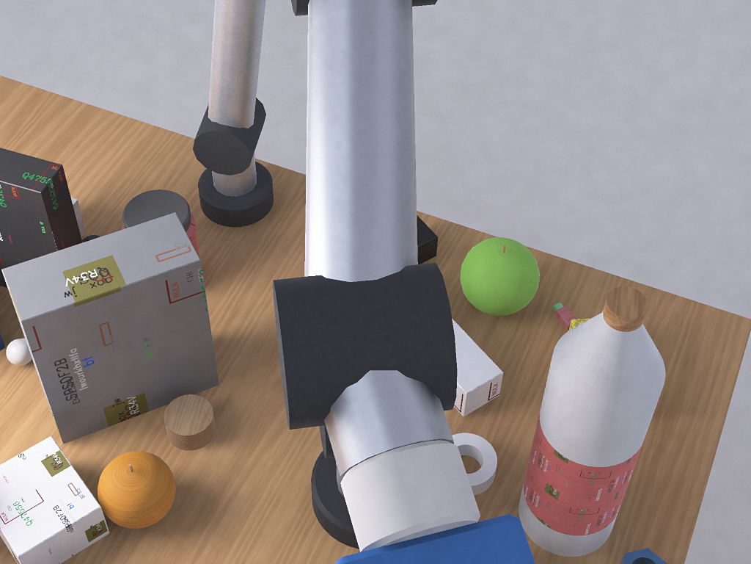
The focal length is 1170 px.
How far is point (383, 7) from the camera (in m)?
0.707
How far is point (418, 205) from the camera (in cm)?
244.3
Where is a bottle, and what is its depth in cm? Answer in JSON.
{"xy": [591, 427], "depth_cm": 90.2}
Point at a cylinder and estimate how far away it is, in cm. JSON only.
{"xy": [190, 422], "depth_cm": 111.4}
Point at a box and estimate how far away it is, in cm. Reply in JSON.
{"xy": [116, 324], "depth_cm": 103.9}
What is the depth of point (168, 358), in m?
1.107
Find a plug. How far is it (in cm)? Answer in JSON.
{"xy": [563, 315], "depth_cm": 122.8}
